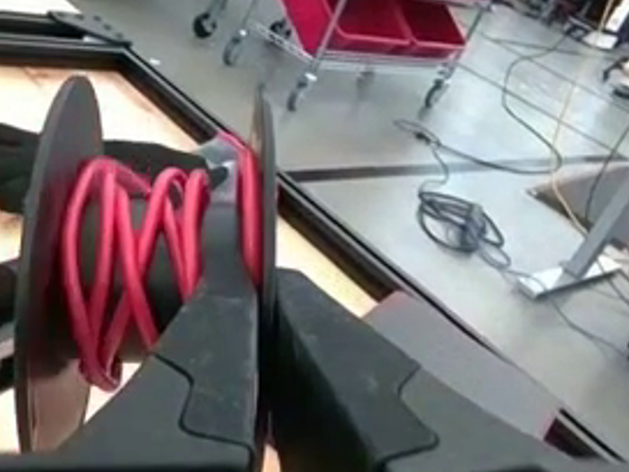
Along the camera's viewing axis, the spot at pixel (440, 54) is 146 in out.
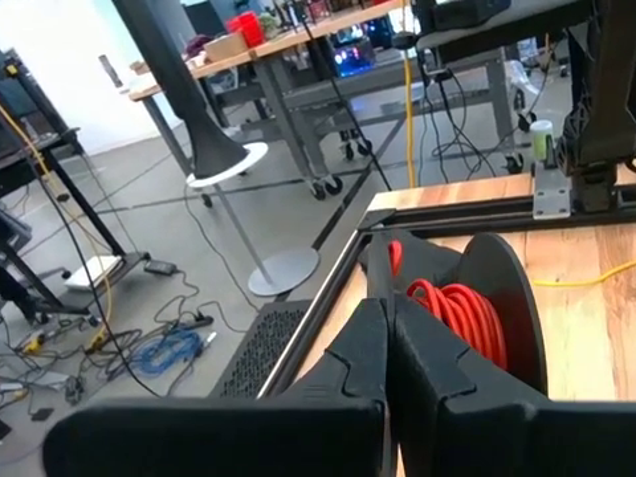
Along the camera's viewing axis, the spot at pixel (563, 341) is 18 in out.
